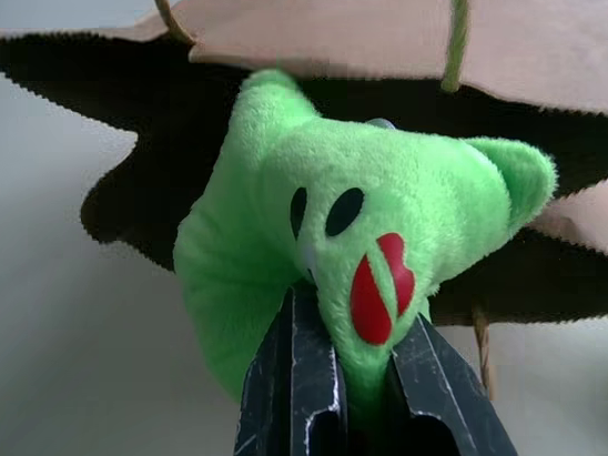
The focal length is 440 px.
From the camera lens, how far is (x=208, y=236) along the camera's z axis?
0.388ft

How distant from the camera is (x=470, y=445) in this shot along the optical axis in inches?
2.16

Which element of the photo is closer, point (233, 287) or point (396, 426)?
point (396, 426)

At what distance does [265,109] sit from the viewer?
0.352 feet

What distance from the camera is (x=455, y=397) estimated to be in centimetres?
5.9

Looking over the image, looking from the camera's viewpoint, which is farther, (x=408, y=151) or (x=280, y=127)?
(x=280, y=127)

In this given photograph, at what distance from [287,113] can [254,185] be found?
0.020 metres

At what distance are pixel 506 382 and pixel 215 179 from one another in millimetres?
137

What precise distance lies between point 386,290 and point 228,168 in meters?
0.061

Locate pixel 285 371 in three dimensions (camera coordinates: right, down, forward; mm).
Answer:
(-3, 20, 60)

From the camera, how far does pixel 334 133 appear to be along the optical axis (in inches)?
3.30

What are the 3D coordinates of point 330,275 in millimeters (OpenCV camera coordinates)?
(4, 7, 66)

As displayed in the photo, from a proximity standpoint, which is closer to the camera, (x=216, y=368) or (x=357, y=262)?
(x=357, y=262)

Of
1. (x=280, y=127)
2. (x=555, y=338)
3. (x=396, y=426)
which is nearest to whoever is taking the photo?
(x=396, y=426)

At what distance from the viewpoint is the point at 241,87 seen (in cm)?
13.3

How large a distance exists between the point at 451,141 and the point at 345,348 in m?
0.042

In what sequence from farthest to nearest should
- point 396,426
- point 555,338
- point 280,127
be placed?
point 555,338 → point 280,127 → point 396,426

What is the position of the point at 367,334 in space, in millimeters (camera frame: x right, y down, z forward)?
(9, 15, 63)

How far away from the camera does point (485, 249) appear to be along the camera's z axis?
0.080 meters

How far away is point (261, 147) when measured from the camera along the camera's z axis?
0.102m

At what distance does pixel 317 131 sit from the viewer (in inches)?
3.45
